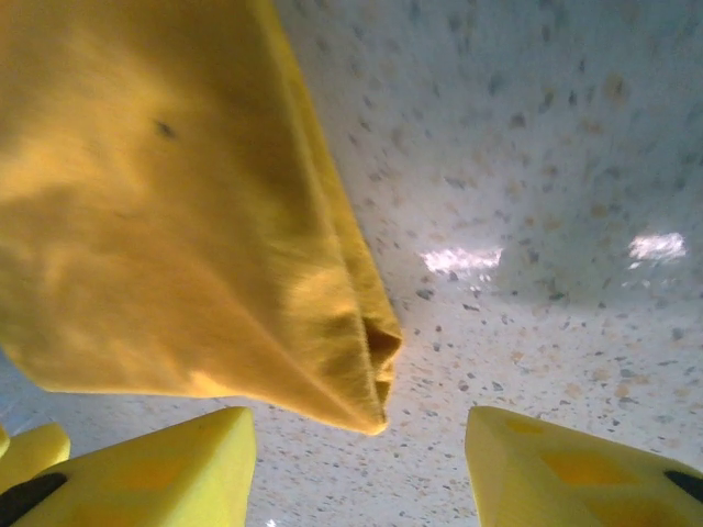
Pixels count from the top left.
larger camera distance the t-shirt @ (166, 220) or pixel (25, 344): pixel (25, 344)
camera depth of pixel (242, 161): 9.6 cm
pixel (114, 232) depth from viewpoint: 12.5 cm
